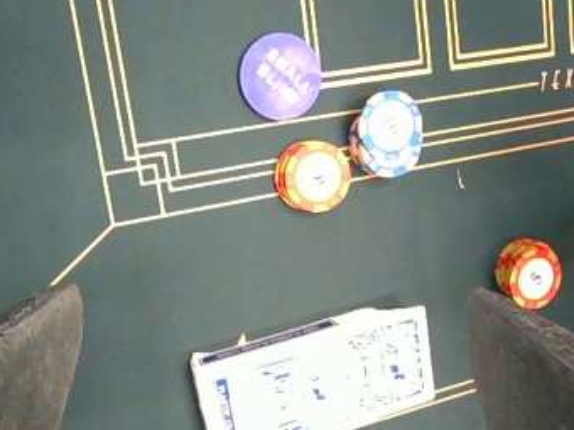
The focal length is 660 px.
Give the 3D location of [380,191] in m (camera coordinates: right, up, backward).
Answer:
(0.057, 0.014, -0.402)

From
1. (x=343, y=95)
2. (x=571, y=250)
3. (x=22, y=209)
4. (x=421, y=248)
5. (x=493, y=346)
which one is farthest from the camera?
(x=571, y=250)

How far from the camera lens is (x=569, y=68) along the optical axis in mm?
435

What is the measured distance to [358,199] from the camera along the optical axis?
39.8cm

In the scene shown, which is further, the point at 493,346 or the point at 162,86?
the point at 162,86

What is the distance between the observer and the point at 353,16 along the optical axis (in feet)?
1.249

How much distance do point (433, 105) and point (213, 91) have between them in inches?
5.39

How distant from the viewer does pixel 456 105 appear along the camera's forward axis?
1.349ft

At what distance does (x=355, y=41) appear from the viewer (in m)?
0.383

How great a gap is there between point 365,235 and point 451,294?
7.6 cm

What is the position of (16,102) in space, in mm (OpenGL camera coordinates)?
(-135, 56, -328)

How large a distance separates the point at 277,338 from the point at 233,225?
0.071 m

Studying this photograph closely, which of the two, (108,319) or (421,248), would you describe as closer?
(108,319)

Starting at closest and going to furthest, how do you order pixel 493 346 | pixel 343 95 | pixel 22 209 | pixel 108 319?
pixel 493 346 < pixel 22 209 < pixel 108 319 < pixel 343 95

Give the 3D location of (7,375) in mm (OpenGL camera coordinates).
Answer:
(-48, -27, -111)

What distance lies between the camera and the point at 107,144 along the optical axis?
1.135ft

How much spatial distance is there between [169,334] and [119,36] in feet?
0.538

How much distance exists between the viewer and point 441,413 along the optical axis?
44.3 centimetres

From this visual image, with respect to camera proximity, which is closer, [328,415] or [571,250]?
[328,415]

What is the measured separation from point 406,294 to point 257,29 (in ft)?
0.610

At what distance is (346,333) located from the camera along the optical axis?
38.8 cm

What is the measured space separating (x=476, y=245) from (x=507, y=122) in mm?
81

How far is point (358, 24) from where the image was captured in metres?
0.382
